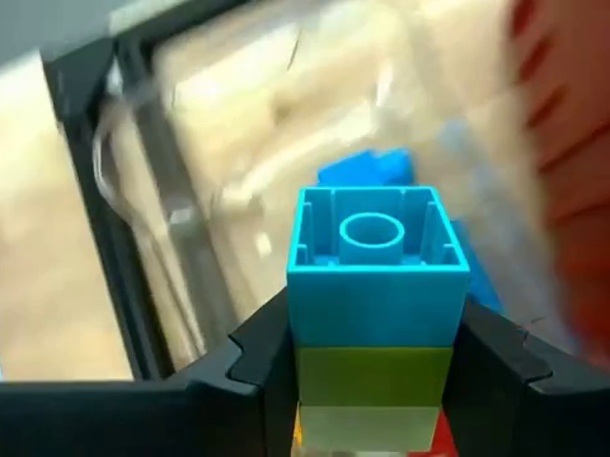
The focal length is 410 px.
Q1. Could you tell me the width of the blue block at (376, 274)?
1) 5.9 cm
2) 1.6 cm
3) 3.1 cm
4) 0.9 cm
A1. 3) 3.1 cm

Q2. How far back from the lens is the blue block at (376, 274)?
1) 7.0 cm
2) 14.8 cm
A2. 1) 7.0 cm

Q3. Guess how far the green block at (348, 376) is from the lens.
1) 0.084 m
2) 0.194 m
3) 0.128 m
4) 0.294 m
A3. 1) 0.084 m

